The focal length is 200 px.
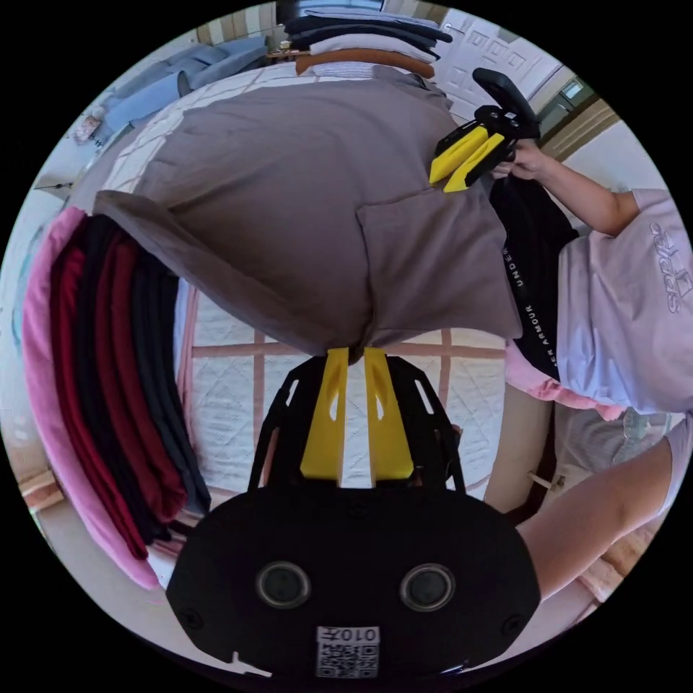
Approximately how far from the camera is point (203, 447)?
8.57 inches

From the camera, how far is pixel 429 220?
22.0 cm

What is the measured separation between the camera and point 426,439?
71 millimetres

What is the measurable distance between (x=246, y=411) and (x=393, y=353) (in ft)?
0.607

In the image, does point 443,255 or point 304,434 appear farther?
point 443,255

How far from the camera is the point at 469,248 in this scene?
8.93 inches

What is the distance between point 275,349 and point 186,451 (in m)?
0.172

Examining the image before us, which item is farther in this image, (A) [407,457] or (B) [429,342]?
(B) [429,342]

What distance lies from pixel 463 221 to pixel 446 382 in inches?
9.10

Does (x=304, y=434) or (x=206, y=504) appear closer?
(x=304, y=434)

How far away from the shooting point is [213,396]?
217mm

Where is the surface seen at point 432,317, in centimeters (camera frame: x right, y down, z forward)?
(9.7, -4.2, 22.1)

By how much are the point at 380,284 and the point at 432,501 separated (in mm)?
212

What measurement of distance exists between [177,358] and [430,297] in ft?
1.030

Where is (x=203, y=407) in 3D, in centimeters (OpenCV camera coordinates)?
(-18.9, 6.9, 21.7)

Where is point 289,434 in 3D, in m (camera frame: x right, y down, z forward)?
(-0.023, 0.031, 0.073)

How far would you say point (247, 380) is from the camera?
0.713ft

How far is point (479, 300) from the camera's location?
23.3cm

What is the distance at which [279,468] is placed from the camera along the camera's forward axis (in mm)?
61

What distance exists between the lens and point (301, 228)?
8.49 inches
